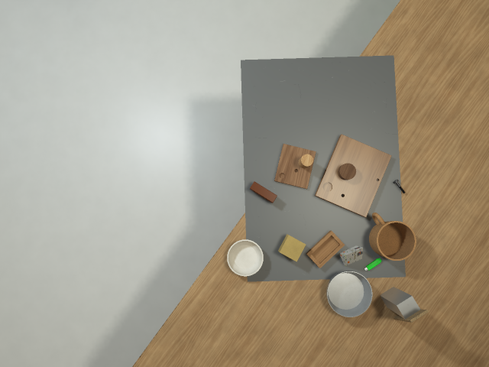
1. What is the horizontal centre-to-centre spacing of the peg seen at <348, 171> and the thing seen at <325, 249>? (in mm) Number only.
203
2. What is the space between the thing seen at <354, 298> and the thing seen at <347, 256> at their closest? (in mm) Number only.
15
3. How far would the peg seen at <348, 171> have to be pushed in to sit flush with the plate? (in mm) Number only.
24
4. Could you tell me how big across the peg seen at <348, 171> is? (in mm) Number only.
41
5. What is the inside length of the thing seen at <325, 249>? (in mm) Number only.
70
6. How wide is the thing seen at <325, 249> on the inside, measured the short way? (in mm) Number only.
33
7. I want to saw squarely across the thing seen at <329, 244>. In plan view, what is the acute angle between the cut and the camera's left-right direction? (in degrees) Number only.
47
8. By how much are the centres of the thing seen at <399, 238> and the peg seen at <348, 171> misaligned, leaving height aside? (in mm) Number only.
200
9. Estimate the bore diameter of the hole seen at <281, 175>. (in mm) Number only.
14
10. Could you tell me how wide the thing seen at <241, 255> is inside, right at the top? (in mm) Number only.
85
